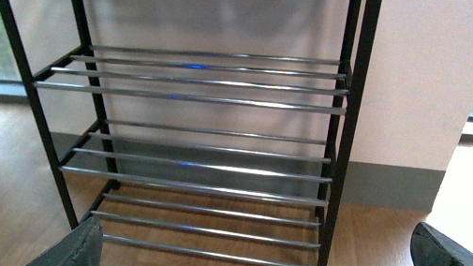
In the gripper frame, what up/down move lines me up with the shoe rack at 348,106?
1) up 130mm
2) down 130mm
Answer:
2
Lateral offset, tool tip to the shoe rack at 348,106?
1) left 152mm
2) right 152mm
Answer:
2
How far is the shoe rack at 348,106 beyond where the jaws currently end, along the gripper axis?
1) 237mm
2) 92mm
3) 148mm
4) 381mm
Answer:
4
